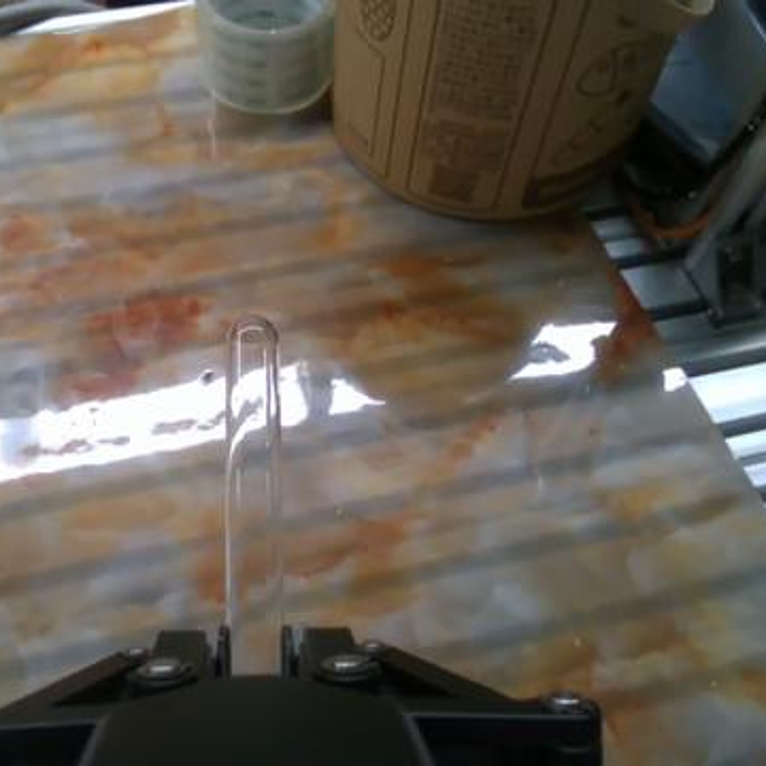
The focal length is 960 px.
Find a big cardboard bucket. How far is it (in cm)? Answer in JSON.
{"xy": [490, 88], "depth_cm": 51.0}
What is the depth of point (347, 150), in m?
0.623
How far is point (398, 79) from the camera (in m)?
0.533
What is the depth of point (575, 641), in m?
0.460
